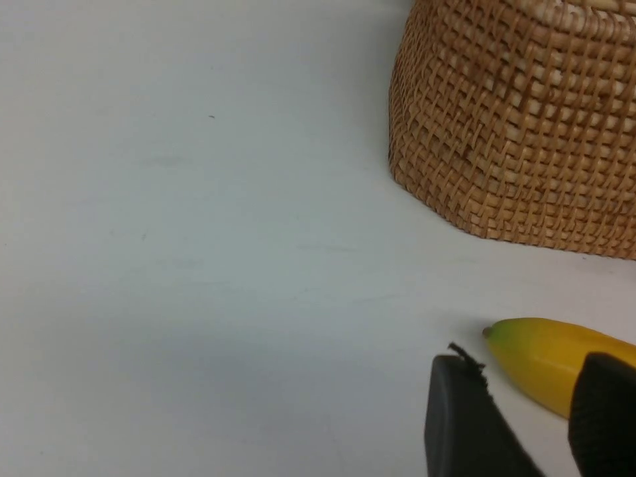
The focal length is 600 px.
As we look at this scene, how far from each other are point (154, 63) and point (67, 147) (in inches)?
3.87

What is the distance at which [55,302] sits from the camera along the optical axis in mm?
236

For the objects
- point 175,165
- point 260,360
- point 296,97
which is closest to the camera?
point 260,360

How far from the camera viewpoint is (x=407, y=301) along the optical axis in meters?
0.271

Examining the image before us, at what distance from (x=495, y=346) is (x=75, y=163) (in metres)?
0.215

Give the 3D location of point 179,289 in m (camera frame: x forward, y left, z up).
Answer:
(0.252, 0.059, -0.022)

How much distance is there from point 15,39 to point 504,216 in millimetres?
307

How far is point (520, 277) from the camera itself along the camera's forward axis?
0.968 ft

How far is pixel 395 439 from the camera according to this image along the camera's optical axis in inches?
8.71

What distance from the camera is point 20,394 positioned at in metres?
0.208

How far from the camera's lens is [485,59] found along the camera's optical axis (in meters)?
0.264

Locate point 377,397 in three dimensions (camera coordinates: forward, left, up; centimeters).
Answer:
(23.3, -2.3, -6.2)

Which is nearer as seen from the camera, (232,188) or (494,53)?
(494,53)

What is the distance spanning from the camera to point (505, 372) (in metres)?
0.249

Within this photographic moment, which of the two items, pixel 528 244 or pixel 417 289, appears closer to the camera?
pixel 417 289

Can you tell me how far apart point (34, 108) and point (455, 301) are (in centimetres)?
24.3

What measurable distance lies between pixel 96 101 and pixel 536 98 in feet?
0.756

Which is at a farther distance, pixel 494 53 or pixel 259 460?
pixel 494 53

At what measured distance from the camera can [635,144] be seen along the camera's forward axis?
27.2cm

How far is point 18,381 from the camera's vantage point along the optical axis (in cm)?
21.1

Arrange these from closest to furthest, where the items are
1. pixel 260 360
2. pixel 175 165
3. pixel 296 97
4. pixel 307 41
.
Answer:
pixel 260 360, pixel 175 165, pixel 296 97, pixel 307 41

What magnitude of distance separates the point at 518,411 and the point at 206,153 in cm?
19.7

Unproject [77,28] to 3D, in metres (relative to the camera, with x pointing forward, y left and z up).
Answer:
(0.386, 0.156, 0.136)
